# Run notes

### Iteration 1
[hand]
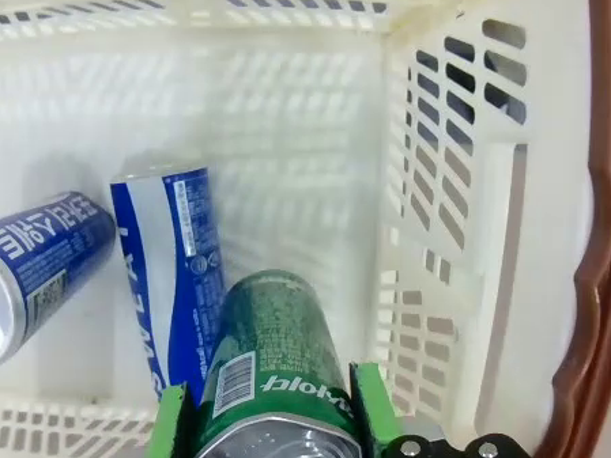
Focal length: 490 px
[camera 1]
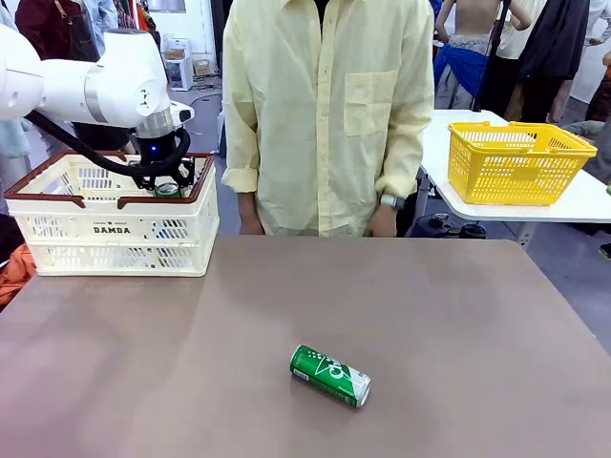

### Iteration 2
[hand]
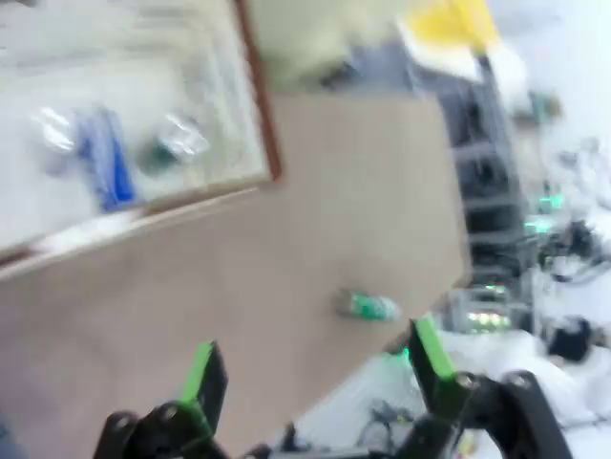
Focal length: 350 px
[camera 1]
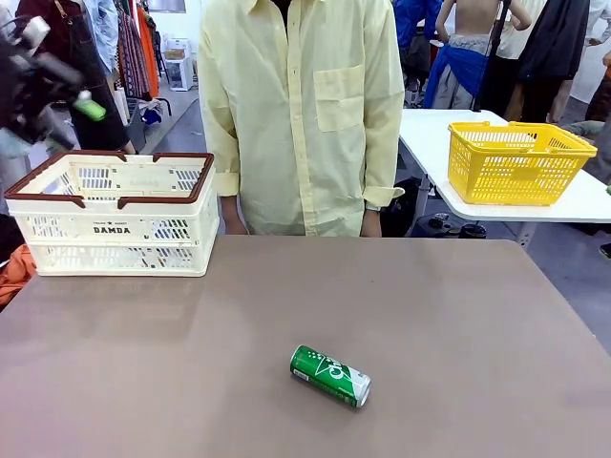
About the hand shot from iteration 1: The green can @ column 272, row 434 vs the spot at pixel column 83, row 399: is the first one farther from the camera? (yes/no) no
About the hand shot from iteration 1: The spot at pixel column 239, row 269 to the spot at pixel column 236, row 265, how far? 0.3 cm
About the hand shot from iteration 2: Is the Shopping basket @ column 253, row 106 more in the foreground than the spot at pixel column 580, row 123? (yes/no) yes
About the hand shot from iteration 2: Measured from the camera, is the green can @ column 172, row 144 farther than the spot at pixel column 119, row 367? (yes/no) yes
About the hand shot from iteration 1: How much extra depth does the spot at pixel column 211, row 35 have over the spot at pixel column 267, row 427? 14.9 cm
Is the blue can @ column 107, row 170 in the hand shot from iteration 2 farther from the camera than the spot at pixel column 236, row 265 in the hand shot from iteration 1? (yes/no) yes
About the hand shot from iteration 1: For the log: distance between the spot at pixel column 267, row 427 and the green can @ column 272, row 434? 0.2 cm
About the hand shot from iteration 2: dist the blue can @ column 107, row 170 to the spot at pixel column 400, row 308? 68.6 cm
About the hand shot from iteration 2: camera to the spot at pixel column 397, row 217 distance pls 82.9 cm
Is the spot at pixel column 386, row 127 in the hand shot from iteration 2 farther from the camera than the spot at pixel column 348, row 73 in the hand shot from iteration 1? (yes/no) yes
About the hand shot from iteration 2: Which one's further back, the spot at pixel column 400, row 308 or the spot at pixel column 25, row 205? the spot at pixel column 400, row 308
